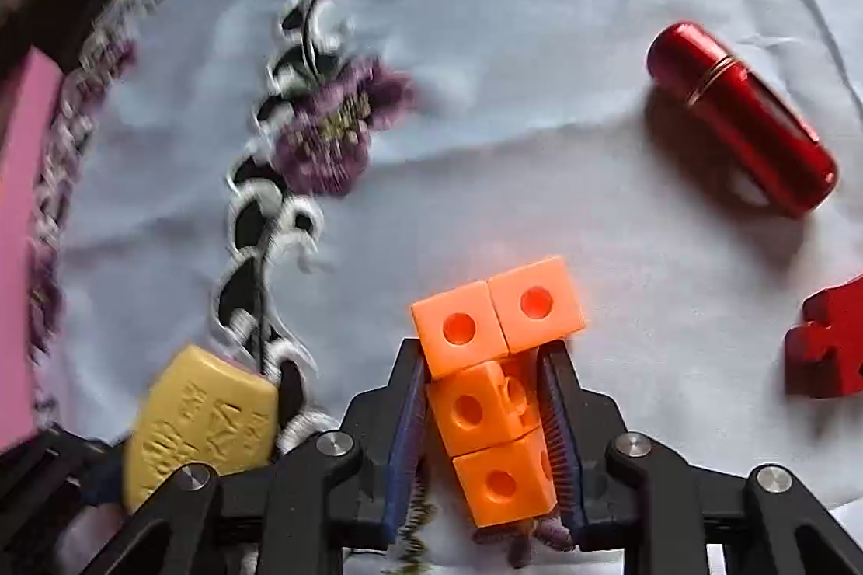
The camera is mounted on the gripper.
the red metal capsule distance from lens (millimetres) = 122
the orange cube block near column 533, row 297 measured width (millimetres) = 20
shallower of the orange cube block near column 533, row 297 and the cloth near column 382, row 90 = orange cube block
